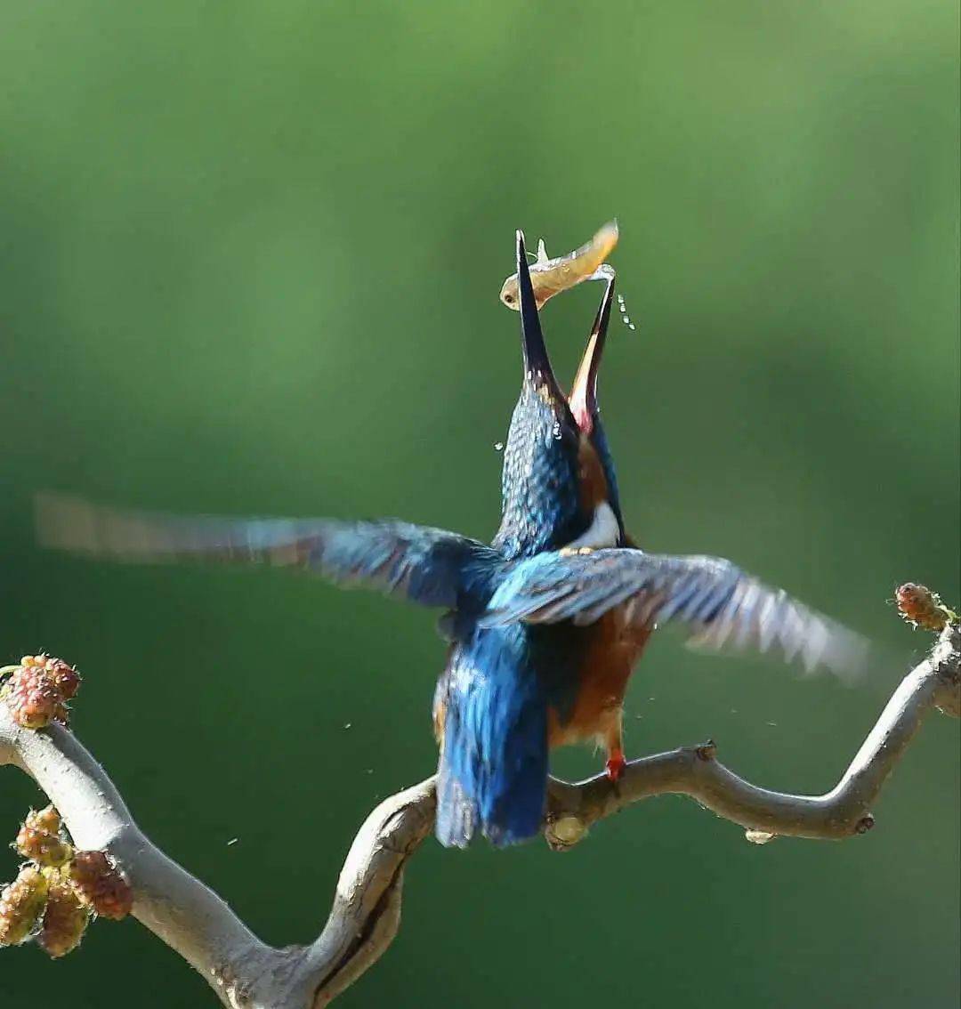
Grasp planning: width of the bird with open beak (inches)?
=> 8.9
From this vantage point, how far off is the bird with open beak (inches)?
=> 22.7
